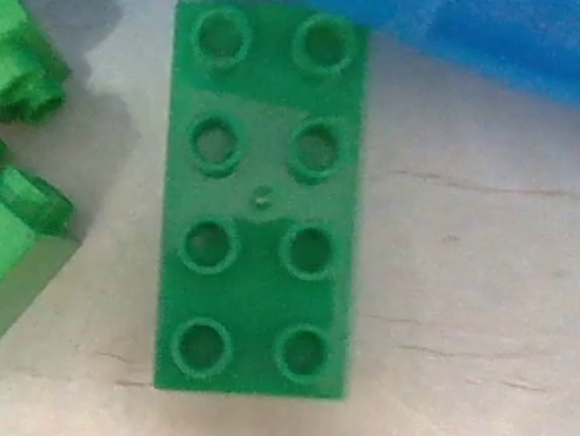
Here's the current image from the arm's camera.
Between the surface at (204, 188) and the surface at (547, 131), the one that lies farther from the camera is the surface at (547, 131).
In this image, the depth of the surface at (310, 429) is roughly 0.142 m.
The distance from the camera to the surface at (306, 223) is 0.123 m.
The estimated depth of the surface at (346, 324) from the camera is 0.125 m.
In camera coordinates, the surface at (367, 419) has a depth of 0.143 m.
